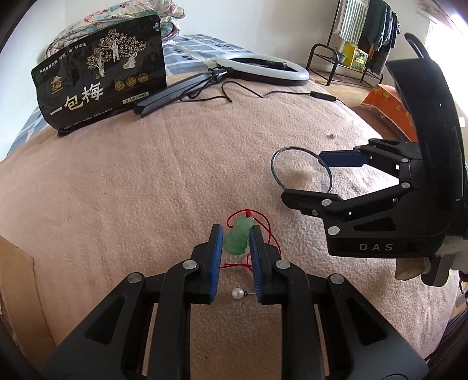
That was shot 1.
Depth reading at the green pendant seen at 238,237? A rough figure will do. approx. 0.12 metres
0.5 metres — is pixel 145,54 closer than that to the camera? yes
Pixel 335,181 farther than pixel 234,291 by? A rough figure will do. approx. 0.08 metres
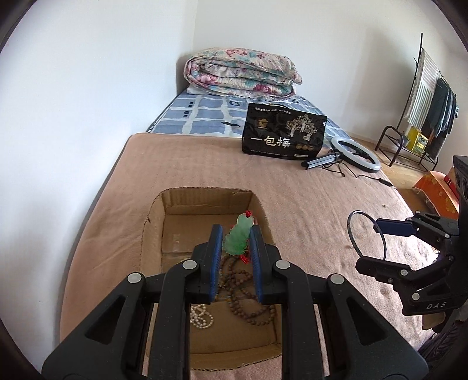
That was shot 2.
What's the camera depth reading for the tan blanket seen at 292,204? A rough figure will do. approx. 0.38 metres
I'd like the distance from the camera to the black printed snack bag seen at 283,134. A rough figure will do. approx. 0.47 metres
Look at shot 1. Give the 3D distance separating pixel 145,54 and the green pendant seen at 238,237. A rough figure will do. approx. 0.28 metres
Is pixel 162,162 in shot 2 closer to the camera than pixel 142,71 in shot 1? no
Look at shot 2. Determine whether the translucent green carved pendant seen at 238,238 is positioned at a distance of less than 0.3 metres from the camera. yes
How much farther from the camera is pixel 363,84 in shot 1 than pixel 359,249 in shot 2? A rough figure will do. 1.55 metres
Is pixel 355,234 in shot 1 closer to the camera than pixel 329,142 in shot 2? yes
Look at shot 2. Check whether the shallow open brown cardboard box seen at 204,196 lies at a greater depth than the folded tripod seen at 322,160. no
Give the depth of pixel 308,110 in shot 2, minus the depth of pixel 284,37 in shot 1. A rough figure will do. -0.19 metres
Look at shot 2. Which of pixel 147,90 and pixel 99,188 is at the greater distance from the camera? pixel 147,90
